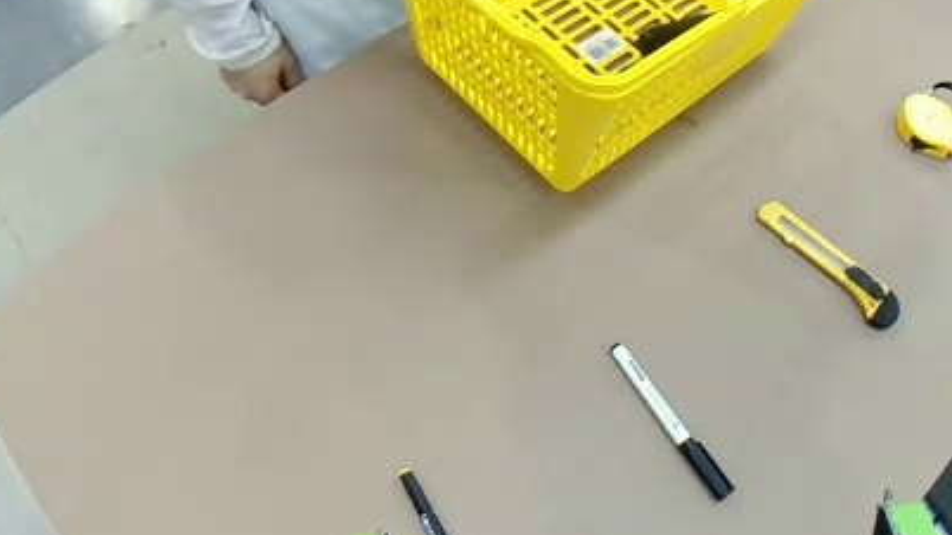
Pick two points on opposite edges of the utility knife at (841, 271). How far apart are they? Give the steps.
Real span ~ 14.8 cm
Endpoints: (767, 201), (894, 321)
Span in pixels = sqrt((894 - 767)**2 + (321 - 201)**2) = 175 px
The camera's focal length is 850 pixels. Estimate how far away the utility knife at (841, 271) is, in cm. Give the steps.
Depth = focal length * real span / span in pixels = 850 * 14.8 / 175 = 71.9 cm
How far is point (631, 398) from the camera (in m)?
0.63
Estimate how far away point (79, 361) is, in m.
0.56
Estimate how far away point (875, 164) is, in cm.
75.8
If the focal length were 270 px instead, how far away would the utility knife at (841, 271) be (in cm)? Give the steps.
Depth = focal length * real span / span in pixels = 270 * 14.8 / 175 = 22.8 cm
